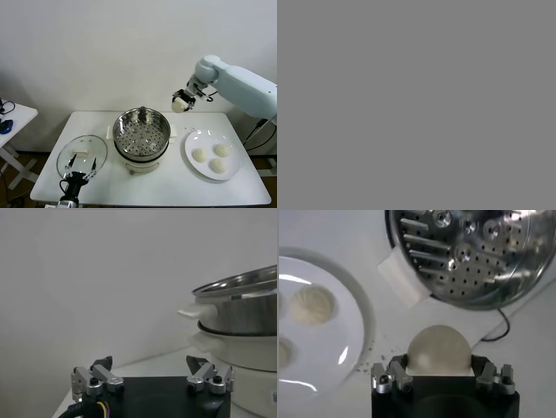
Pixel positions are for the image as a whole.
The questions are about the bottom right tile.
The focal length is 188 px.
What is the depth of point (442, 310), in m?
0.517
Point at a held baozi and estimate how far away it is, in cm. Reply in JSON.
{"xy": [438, 350], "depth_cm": 22.3}
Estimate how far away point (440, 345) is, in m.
0.225
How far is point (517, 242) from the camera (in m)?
0.375
